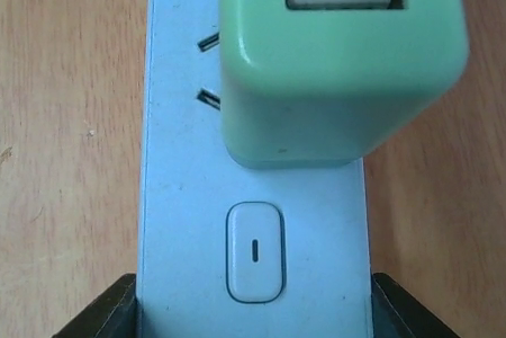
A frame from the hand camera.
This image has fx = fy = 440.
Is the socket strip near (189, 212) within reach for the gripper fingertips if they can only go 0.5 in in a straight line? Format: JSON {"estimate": false}
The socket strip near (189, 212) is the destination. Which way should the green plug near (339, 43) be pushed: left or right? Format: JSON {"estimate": "left"}
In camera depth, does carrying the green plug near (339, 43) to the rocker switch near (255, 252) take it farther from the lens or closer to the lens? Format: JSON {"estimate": "farther"}
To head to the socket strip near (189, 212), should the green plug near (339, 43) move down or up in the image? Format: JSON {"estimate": "down"}
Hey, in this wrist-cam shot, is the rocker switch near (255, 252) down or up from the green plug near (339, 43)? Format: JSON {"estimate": "down"}
